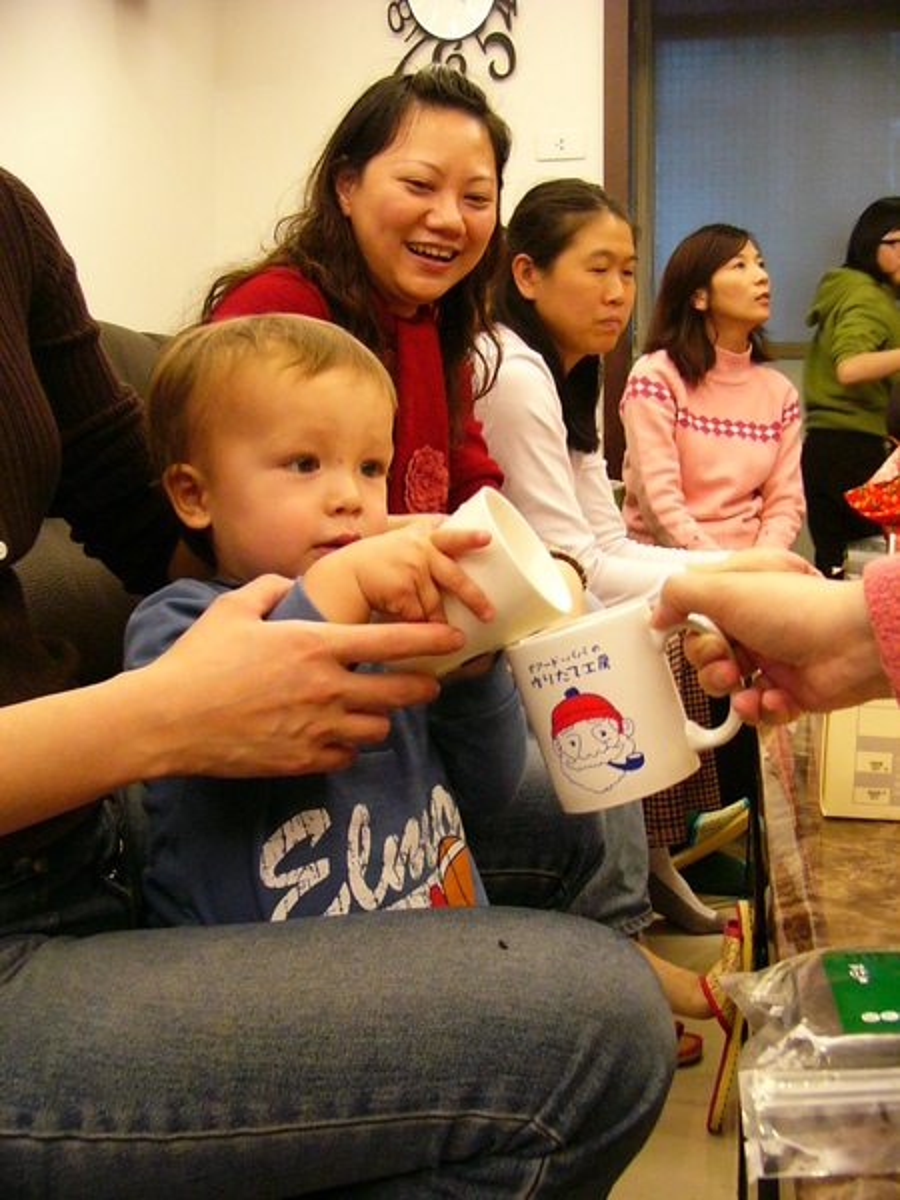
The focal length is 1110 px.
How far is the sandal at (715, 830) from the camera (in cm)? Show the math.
Opposite edges: (673, 854), (748, 816)
Actual size: about 16.4 cm
Size in the image = sqrt((748 - 673)^2 + (854 - 816)^2) = 84 px
Distance from the camera = focal length * actual size / size in the image = 1110 * 16.4 / 84 = 216.7 cm
